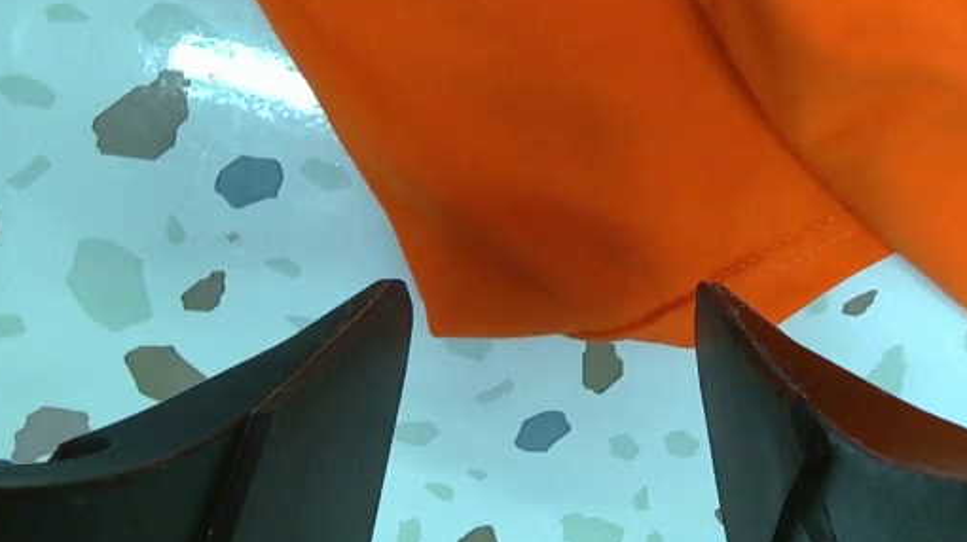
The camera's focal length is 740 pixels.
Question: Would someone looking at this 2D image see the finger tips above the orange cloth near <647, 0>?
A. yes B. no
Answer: B. no

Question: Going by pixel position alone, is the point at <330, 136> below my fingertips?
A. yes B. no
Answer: B. no

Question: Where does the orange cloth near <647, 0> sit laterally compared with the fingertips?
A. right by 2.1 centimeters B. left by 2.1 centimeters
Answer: A. right by 2.1 centimeters

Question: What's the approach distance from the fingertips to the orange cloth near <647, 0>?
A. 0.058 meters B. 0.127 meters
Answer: A. 0.058 meters

